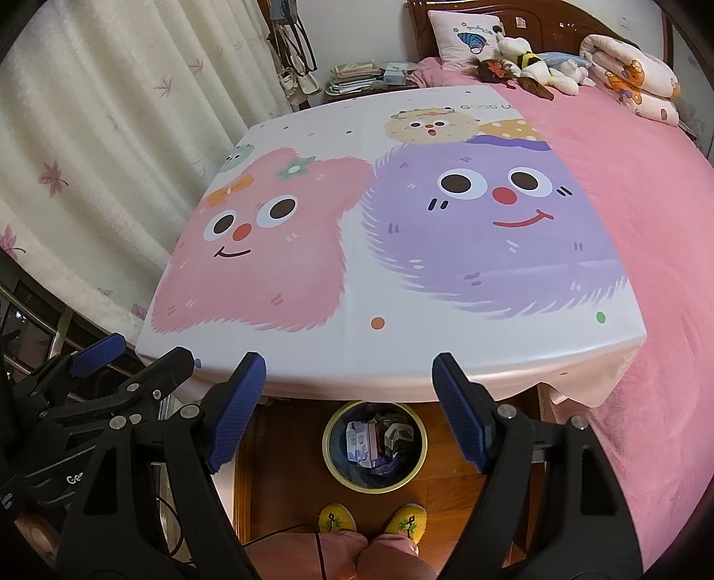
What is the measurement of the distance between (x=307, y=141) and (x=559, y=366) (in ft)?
1.84

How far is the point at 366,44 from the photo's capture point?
1.11m

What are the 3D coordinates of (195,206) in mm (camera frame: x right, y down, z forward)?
(-381, -176, 576)

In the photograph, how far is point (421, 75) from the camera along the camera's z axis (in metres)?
1.02

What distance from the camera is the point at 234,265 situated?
355 mm

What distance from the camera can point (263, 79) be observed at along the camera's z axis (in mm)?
836

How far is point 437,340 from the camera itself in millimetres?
230

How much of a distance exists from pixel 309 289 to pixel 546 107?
1044mm

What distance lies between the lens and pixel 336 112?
56.2 centimetres

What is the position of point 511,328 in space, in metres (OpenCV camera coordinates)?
(0.147, 0.046, 0.215)

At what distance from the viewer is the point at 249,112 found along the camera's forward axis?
769 mm

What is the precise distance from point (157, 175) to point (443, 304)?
23.61 inches

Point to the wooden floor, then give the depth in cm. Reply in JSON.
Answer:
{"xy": [284, 450], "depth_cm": 77.2}

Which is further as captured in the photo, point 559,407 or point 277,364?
point 559,407

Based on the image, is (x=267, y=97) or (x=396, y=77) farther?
(x=396, y=77)

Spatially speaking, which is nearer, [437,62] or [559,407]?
[559,407]

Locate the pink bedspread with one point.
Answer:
(647, 267)

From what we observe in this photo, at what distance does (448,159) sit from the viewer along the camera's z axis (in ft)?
1.19
